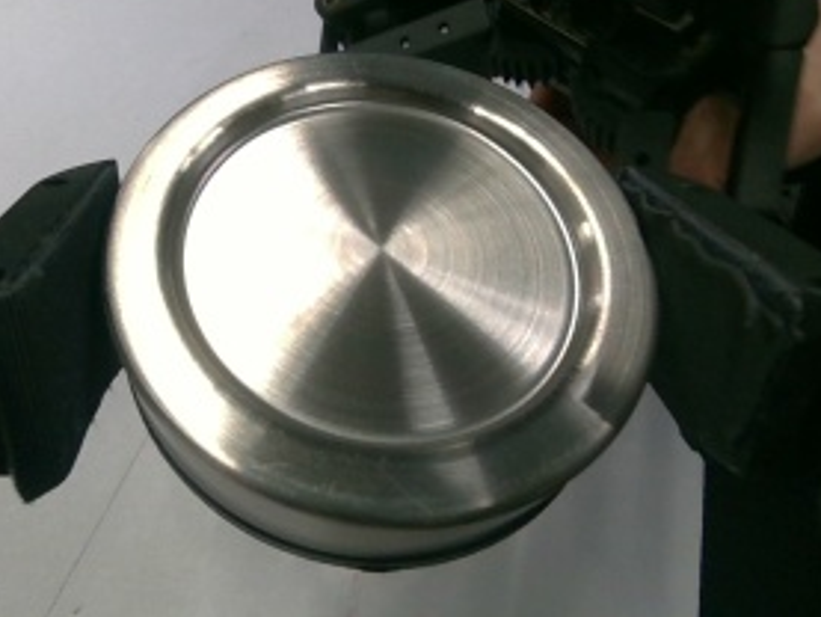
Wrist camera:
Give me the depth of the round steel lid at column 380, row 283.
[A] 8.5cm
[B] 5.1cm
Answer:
A
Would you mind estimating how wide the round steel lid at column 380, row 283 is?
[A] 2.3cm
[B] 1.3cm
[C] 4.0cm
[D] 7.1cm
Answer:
D
